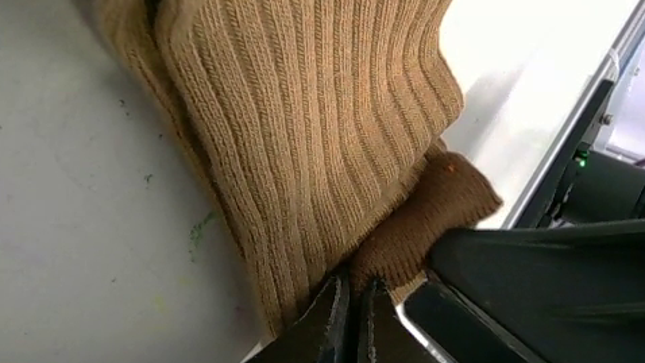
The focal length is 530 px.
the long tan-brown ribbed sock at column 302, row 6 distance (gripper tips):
8 centimeters.
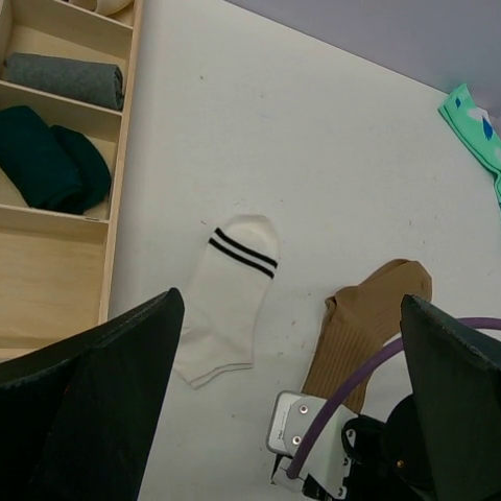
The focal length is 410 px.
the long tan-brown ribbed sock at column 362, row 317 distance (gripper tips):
36 centimeters.
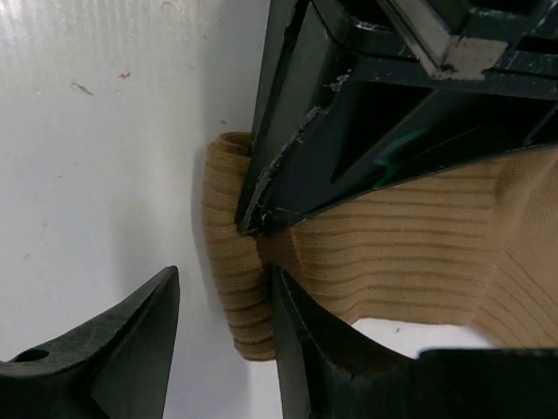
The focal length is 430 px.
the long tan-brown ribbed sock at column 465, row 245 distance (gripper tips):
11 centimeters.
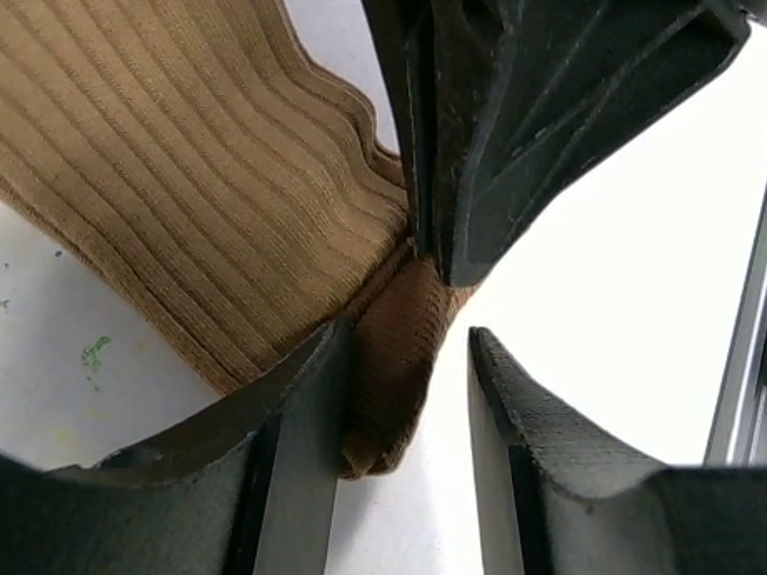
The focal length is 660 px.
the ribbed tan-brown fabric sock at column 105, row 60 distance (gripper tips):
9 centimeters.
